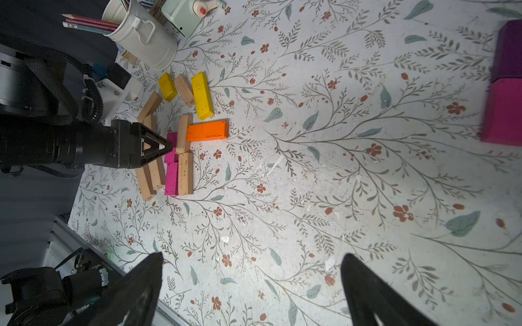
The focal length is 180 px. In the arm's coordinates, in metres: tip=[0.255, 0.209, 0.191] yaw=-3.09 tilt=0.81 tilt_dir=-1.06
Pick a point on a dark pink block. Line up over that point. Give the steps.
Dark pink block: pixel (171, 157)
Where the gripper would land: (308, 230)
Error right in the image: about -0.257 m
Error up in the image: about 0.116 m
Image right, in the arm's axes = (cos(yaw), sin(yaw)) = (cos(-3.09), sin(-3.09)) = (-0.999, -0.052)
Image up, in the arm's axes = (-sin(yaw), cos(yaw)) = (0.052, -0.999)
Move = error right * image right + error up * image up = -0.257 * (-0.999, -0.052) + 0.116 * (0.052, -0.999) = (0.263, -0.103) m
New position = tip + move = (0.255, 0.209) + (0.263, -0.103) = (0.518, 0.106) m
Distance to move = sqrt(0.263^2 + (-0.103)^2) = 0.282 m
Lined up to begin with (within 0.02 m)? 0.282 >= 0.02, so no
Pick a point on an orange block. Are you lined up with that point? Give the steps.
Orange block: pixel (213, 130)
Where the gripper would land: (308, 230)
Error right in the image: about -0.156 m
Error up in the image: about 0.154 m
Image right, in the arm's axes = (cos(yaw), sin(yaw)) = (cos(-3.09), sin(-3.09)) = (-0.999, -0.052)
Image up, in the arm's axes = (-sin(yaw), cos(yaw)) = (0.052, -0.999)
Move = error right * image right + error up * image up = -0.156 * (-0.999, -0.052) + 0.154 * (0.052, -0.999) = (0.164, -0.146) m
New position = tip + move = (0.255, 0.209) + (0.164, -0.146) = (0.419, 0.063) m
Distance to move = sqrt(0.164^2 + (-0.146)^2) = 0.220 m
Lined up (within 0.02 m)? 0.220 >= 0.02, so no
